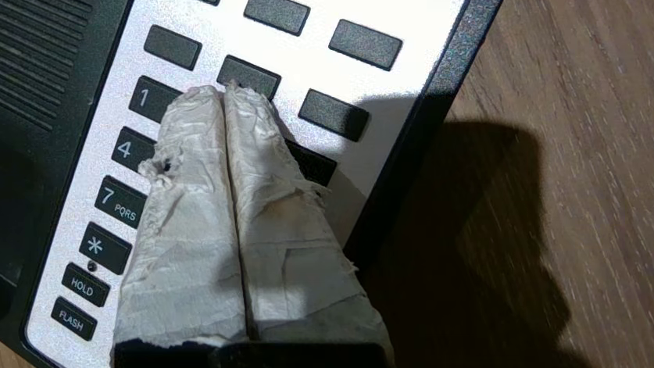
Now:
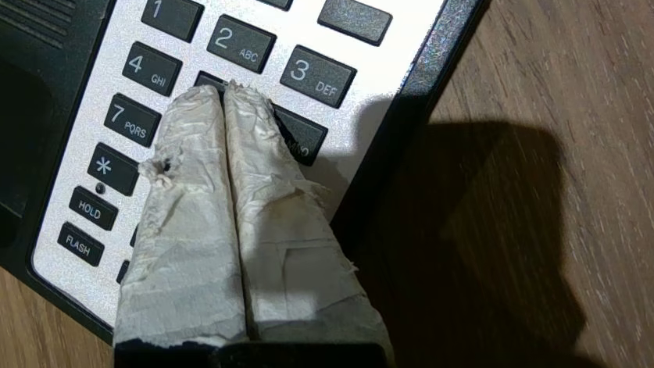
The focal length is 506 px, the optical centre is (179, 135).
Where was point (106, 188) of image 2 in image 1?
[98, 266]
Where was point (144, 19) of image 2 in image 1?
[131, 107]
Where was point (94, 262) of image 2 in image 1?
[87, 336]
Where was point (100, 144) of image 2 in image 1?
[91, 224]
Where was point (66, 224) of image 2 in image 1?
[59, 299]
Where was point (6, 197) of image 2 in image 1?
out of view
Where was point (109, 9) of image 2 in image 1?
[97, 95]
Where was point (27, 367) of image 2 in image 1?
out of view
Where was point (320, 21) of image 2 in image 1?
[301, 119]
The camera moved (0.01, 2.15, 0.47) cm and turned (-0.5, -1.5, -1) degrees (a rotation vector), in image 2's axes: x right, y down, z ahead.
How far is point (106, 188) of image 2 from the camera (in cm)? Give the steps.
Match in image 1: (98, 266)
Lens distortion: small
Without the rotation = (98, 266) rotated by (0.5, 1.5, 1) degrees = (109, 259)
Disparity in y = 259 - 188 = 71 px
Pixels from centre = 259 - 135 = 124 px
Depth = (focal length * move down - pixels from centre * move ahead) / disparity = (506 * 2.15 - 124 * 0.47) / 71 = (1087.9 - 58.28) / 71 = 1029.62 / 71 = 14.5 cm
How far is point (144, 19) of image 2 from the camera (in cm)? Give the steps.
Match in image 1: (131, 107)
Lens distortion: small
Without the rotation = (131, 107) rotated by (0.5, 1.5, 1) degrees = (145, 102)
Disparity in y = 102 - 19 = 83 px
Pixels from centre = 102 - 135 = -33 px
Depth = (focal length * move down - pixels from centre * move ahead) / disparity = (506 * 2.15 - (-33) * 0.47) / 83 = (1087.9 - (-15.51)) / 83 = 1103.41 / 83 = 13.3 cm
